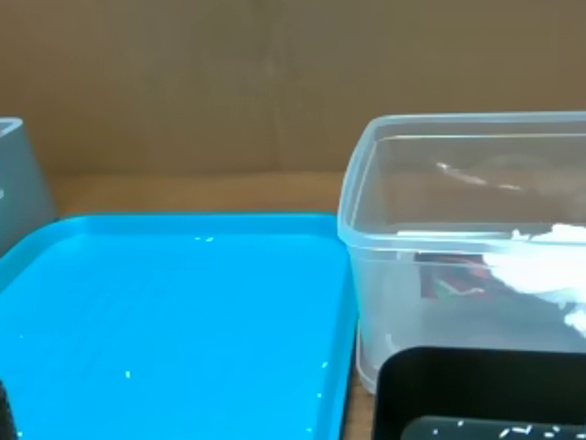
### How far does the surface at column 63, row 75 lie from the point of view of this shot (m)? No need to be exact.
About 0.64 meters.

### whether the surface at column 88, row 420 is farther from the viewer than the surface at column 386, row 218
Nope.

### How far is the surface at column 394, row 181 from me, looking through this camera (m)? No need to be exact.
That's 0.46 meters.

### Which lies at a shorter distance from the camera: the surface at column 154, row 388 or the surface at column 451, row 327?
Should be the surface at column 451, row 327.

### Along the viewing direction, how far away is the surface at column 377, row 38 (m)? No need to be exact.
Around 0.56 meters.

